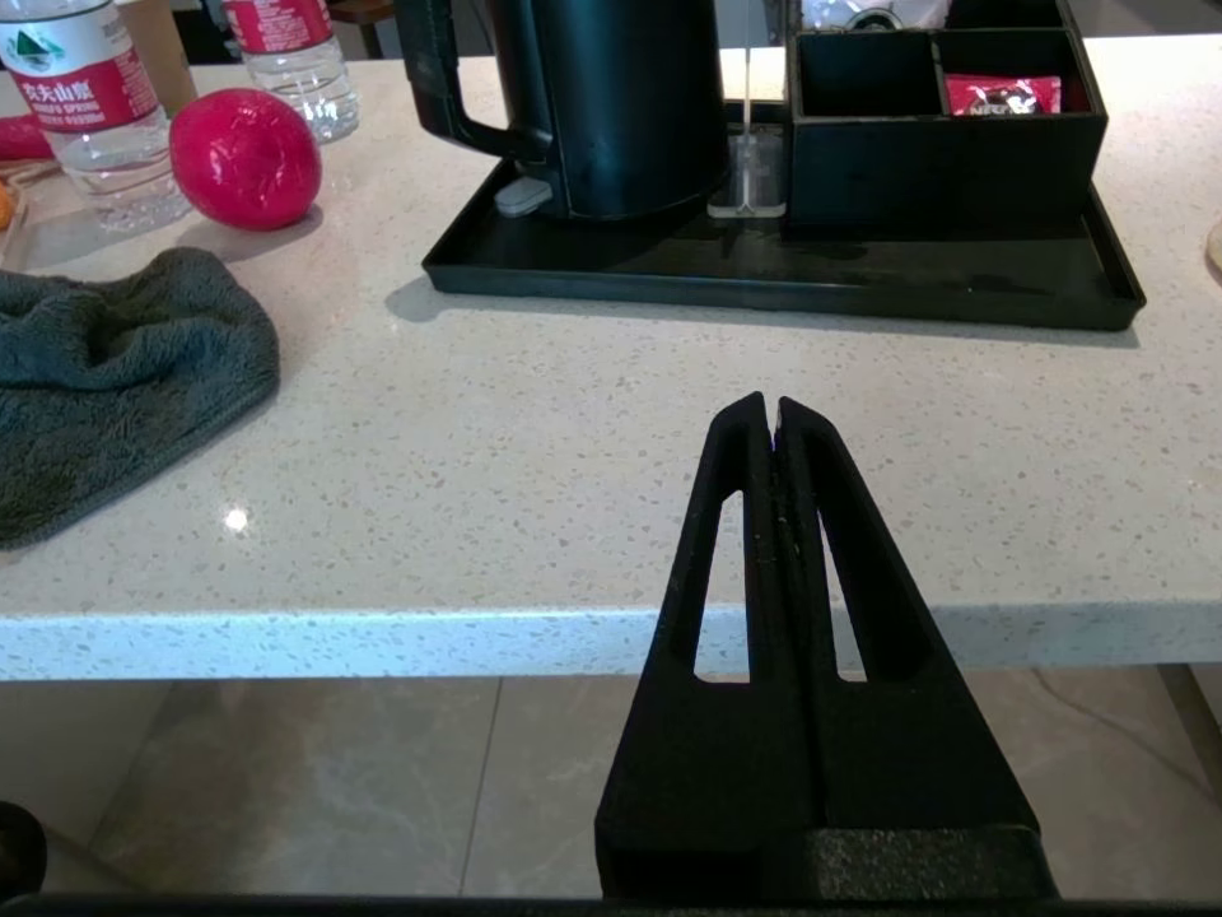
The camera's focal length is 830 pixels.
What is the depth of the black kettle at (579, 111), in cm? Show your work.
Physical size ≈ 16.7 cm
Opposite edges: (418, 111), (723, 111)
Size in the image = 723 - 418 = 305 px
Distance from the camera = focal length * physical size / size in the image = 830 * 16.7 / 305 = 45.4 cm
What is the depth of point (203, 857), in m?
1.101
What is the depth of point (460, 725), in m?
1.223
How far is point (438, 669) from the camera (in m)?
0.314
